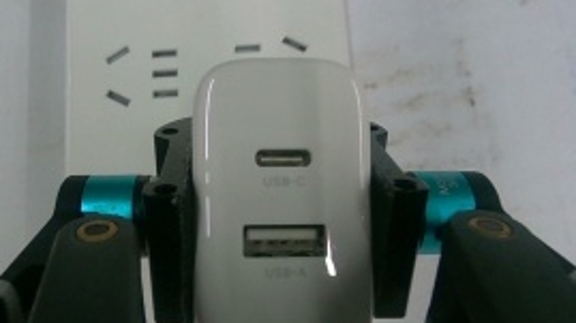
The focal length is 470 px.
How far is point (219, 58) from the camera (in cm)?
14.0
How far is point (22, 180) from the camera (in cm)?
16.6
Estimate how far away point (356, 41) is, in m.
0.170
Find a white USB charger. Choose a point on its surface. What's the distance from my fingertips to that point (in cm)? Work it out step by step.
Where the fingertips would meet: at (265, 216), depth ~ 11.2 cm
White USB charger: at (281, 208), depth ~ 9.0 cm
Forward = object depth - fingertip depth = 9.0 - 11.2 = -2.2 cm
Right of the fingertips ~ 0.1 cm
Down from the fingertips ~ -0.3 cm
Total distance = sqrt(forward**2 + right**2 + down**2) = sqrt((-2.2)**2 + 0.1**2 + (-0.3)**2) = 2.2 cm
